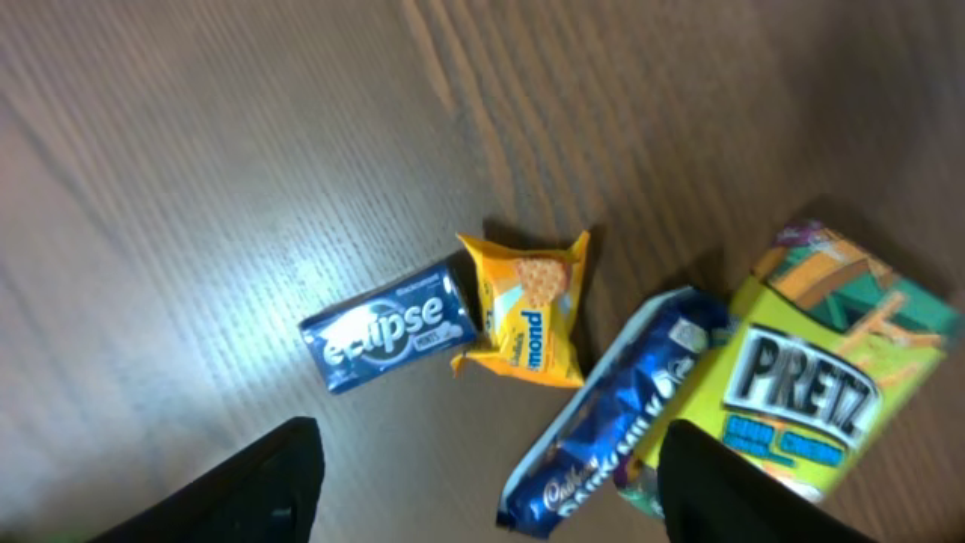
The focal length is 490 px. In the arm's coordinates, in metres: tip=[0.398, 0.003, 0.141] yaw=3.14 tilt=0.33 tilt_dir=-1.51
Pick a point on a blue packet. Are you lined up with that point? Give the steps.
Blue packet: at (682, 322)
Where the gripper would land: (490, 315)
Gap right in the picture ~ 0.085 m
Gap up in the picture ~ -0.003 m
Picture right, in the arm's axes = (cos(yaw), sin(yaw)) = (cos(3.14), sin(3.14)) = (-1.000, 0.002)
Picture up, in the arm's axes = (-sin(yaw), cos(yaw)) = (-0.002, -1.000)
Move = gap right * picture right + gap up * picture up = 0.085 * (-1.000, 0.002) + (-0.003) * (-0.002, -1.000) = (-0.085, 0.003) m
Goal = tip + move = (0.398, 0.003) + (-0.085, 0.003) = (0.313, 0.006) m
Distance to move = sqrt((-0.085)**2 + 0.003**2) = 0.085 m
Lined up (within 0.02 m)? 0.085 >= 0.02, so no
